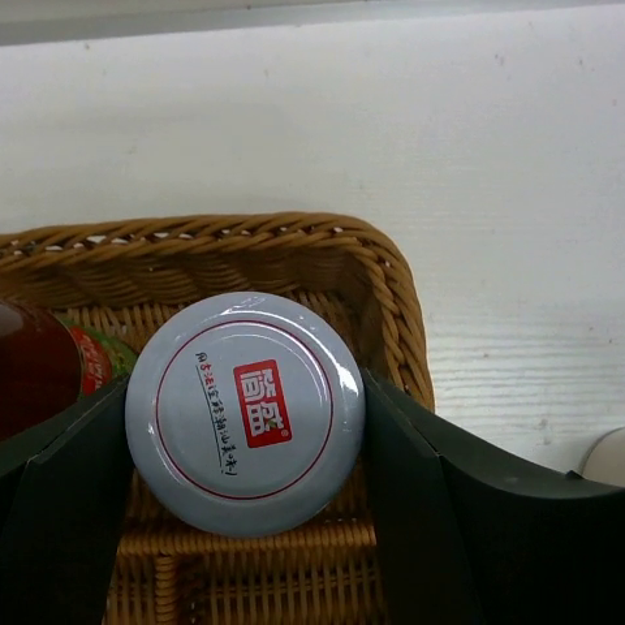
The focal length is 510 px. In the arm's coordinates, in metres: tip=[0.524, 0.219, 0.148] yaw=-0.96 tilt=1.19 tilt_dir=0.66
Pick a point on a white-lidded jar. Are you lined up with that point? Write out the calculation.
White-lidded jar: pixel (246, 392)
Spot straight below the gripper: (248, 383)
Error right in the image ≈ 0.003 m
Error up in the image ≈ -0.007 m
Image right, in the arm's axes = (cos(yaw), sin(yaw)) = (cos(-0.96), sin(-0.96)) = (0.574, -0.819)
Image up, in the arm's axes = (-sin(yaw), cos(yaw)) = (0.819, 0.574)
Move = error right * image right + error up * image up = 0.003 * (0.574, -0.819) + (-0.007) * (0.819, 0.574) = (-0.004, -0.006) m
Goal = tip + move = (0.524, 0.219) + (-0.004, -0.006) = (0.520, 0.213) m
Distance to move = sqrt((-0.004)^2 + (-0.006)^2) = 0.007 m
Lined up (within 0.02 m)? 0.007 < 0.02, so yes
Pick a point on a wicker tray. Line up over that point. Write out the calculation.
Wicker tray: pixel (238, 237)
Spot straight below the gripper: (248, 383)
Error right in the image ≈ -0.010 m
Error up in the image ≈ 0.071 m
Image right, in the arm's axes = (cos(yaw), sin(yaw)) = (cos(-0.96), sin(-0.96)) = (0.574, -0.819)
Image up, in the arm's axes = (-sin(yaw), cos(yaw)) = (0.819, 0.574)
Move = error right * image right + error up * image up = -0.010 * (0.574, -0.819) + 0.071 * (0.819, 0.574) = (0.052, 0.049) m
Goal = tip + move = (0.524, 0.219) + (0.052, 0.049) = (0.576, 0.268) m
Distance to move = sqrt(0.052^2 + 0.049^2) = 0.071 m
Lined up to begin with (within 0.02 m)? 0.071 >= 0.02, so no
